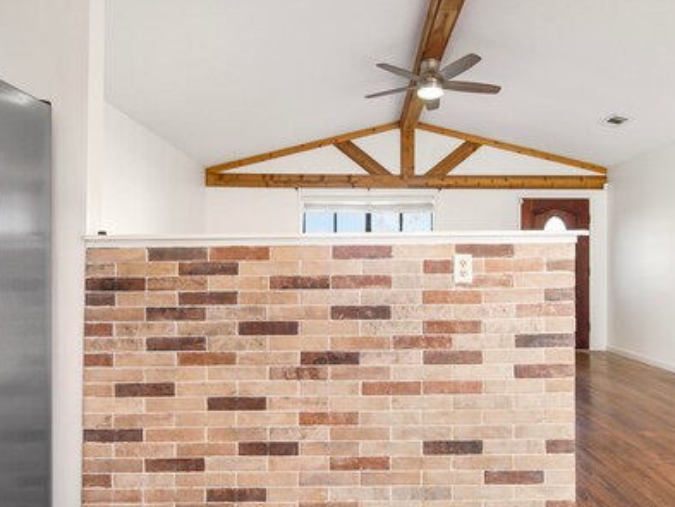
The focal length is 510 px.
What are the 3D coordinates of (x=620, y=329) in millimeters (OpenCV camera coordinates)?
(3575, 951, 6243)

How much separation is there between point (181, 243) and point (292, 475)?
0.98m

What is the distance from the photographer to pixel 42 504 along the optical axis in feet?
6.22

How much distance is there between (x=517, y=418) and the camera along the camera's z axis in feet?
6.20

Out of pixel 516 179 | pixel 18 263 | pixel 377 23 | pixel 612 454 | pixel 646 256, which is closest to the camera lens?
pixel 18 263

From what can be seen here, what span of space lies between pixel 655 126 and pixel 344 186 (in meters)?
3.65

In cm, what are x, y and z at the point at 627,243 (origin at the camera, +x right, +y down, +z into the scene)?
(360, -13, 616)

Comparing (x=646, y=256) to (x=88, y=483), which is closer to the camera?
(x=88, y=483)

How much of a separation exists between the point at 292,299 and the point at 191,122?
3919 mm

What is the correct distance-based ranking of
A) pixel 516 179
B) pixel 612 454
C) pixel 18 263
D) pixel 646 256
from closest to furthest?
pixel 18 263 → pixel 612 454 → pixel 646 256 → pixel 516 179

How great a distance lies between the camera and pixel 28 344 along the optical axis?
72.7 inches

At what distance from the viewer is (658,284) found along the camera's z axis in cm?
543

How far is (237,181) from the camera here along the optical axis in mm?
7001

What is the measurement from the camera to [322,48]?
4219mm

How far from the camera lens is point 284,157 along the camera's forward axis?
699 centimetres

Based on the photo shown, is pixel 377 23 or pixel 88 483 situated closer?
pixel 88 483

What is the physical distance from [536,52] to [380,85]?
63.5 inches

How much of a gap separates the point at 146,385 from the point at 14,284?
570 mm

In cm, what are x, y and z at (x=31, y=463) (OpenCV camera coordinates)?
(-107, 74, 184)

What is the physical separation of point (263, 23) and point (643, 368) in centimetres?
498

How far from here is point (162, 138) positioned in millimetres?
5636

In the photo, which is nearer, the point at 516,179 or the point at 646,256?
the point at 646,256

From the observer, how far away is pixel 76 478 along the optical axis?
1956 mm
